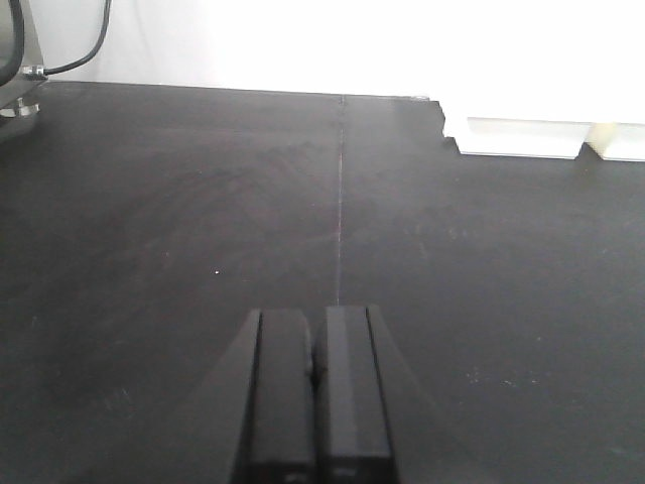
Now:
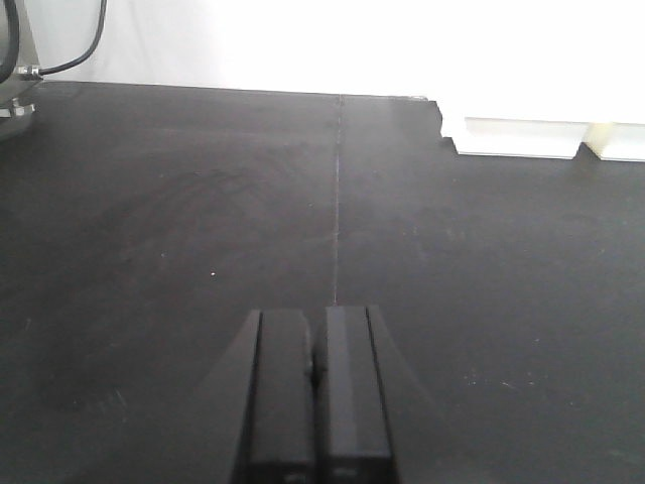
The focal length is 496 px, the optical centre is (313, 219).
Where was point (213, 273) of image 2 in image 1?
[216, 272]
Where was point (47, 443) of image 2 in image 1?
[53, 439]
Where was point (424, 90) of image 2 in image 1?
[426, 90]
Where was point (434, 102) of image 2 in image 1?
[437, 102]
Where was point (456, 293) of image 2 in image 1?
[458, 292]
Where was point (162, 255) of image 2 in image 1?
[166, 254]
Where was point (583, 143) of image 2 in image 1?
[585, 143]
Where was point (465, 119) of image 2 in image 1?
[467, 119]
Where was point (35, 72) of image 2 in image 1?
[40, 72]
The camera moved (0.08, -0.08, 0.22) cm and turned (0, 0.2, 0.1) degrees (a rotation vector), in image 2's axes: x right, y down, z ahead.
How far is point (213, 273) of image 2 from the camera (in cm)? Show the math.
In image 1: (216, 272)
Lens distortion: small
Corrected for the turn = (216, 272) rotated by (0, -0.2, -0.1) degrees = (214, 272)
Disparity in x = 214 − 213 = 1 px, too small to triangulate
Depth ≈ 37.6 cm
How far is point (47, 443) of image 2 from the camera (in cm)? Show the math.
In image 1: (53, 439)
Lens distortion: small
Corrected for the turn = (53, 439) rotated by (0, -0.2, -0.1) degrees = (51, 440)
Disparity in x = 51 − 47 = 4 px, too small to triangulate
Depth ≈ 25.7 cm
